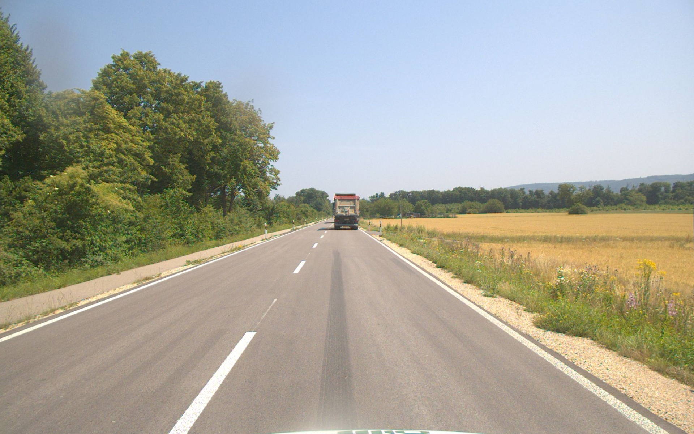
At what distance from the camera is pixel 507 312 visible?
9.72 metres

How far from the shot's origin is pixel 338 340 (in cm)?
730

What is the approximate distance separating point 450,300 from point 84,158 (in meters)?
19.0

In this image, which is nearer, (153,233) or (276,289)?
(276,289)

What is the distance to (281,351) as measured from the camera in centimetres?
670

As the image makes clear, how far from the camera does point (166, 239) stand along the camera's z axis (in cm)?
3066

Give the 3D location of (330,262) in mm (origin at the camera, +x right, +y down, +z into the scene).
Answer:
(-739, 1518, 19157)

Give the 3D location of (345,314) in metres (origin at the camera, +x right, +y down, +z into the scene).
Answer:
(-0.12, 1.49, 9.03)

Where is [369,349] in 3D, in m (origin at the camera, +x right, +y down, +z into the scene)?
(0.20, 1.49, 6.73)

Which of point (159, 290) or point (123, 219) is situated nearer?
point (159, 290)

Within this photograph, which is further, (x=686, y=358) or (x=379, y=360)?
(x=686, y=358)

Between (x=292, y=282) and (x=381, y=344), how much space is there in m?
6.50

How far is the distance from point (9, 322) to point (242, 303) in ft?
13.1

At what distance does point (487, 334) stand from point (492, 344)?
1.75 ft

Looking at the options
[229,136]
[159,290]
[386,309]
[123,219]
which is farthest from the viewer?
[229,136]

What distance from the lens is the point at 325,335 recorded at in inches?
300

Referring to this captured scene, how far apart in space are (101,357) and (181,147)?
3837 cm

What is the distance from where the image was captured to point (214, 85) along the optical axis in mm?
53948

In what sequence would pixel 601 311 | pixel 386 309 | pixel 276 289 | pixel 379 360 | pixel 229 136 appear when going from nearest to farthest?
pixel 379 360, pixel 601 311, pixel 386 309, pixel 276 289, pixel 229 136

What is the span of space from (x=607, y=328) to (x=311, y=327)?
413cm

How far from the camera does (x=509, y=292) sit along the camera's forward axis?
12.1 metres

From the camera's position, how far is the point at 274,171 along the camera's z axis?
77284 mm

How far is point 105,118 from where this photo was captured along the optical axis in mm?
32744
